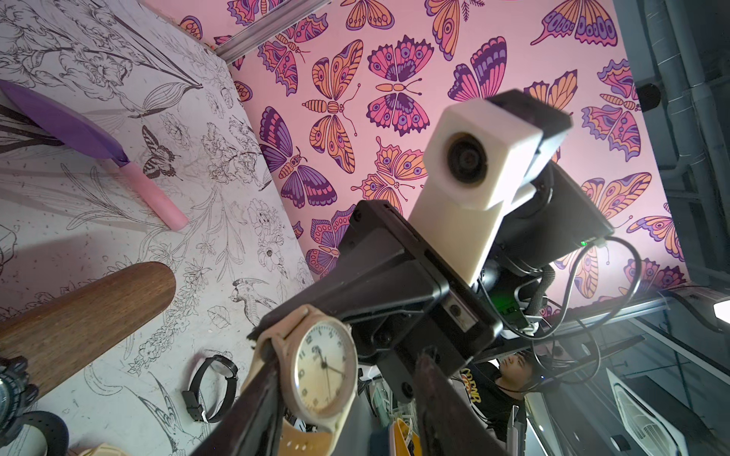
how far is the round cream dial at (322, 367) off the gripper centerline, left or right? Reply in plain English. Measured sideways from the fingers, the position of the round cream dial at (322, 367) is 1.1 centimetres to the left.
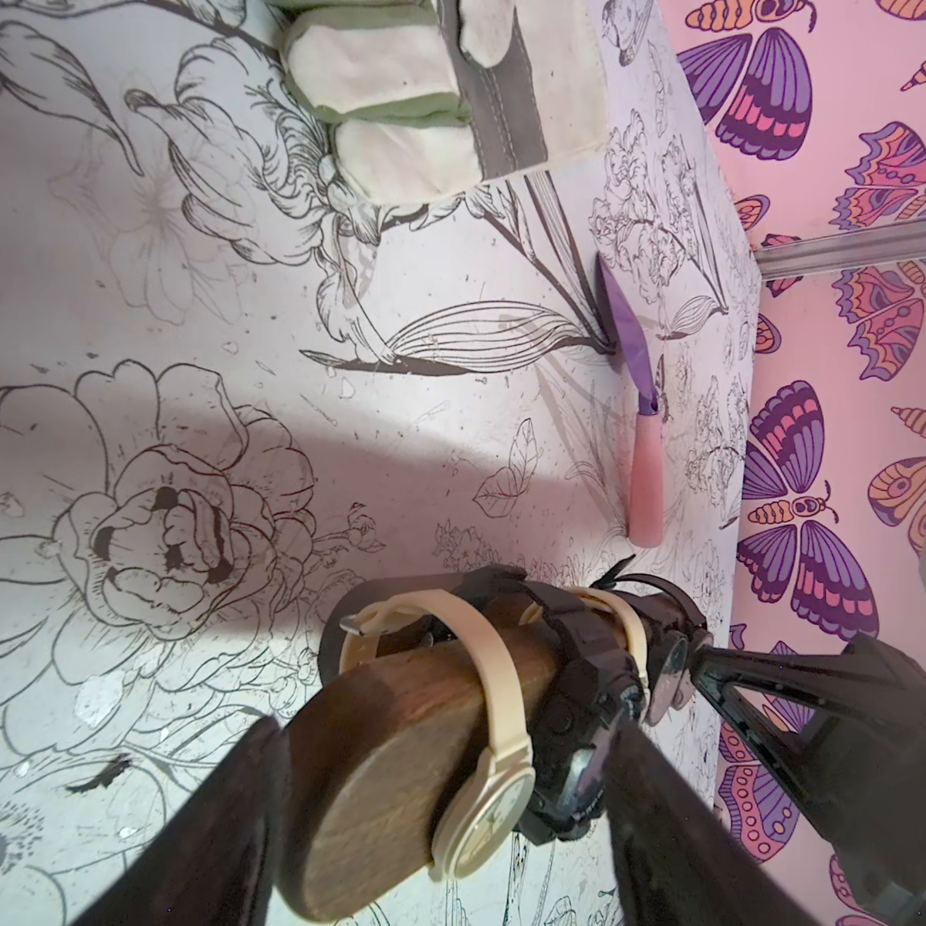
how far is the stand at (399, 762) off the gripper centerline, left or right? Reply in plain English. Measured sideways from the fingers, the position of the stand at (399, 762) is 1.1 centimetres to the left.
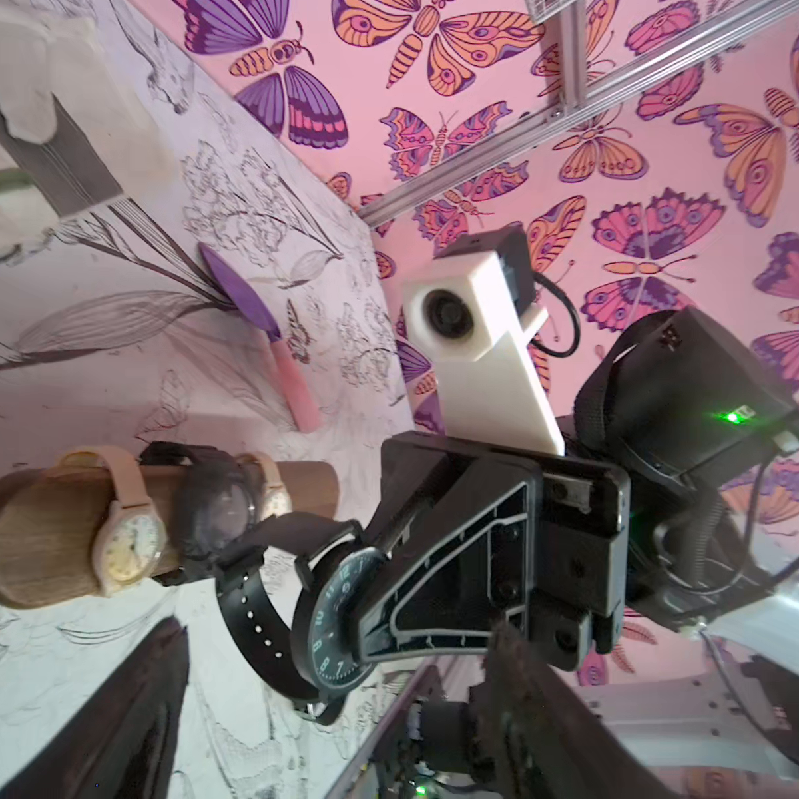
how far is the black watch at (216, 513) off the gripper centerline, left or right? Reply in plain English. Measured sideways from the fingers, the position of the black watch at (216, 513) is 6.3 centimetres to the left.
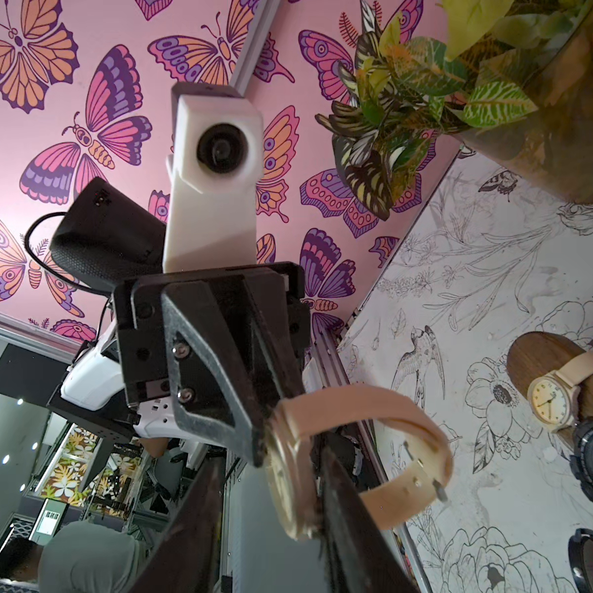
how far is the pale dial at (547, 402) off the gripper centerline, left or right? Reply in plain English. Measured sideways from the fingers, the position of the pale dial at (547, 402) is 19.3 centimetres to the right.
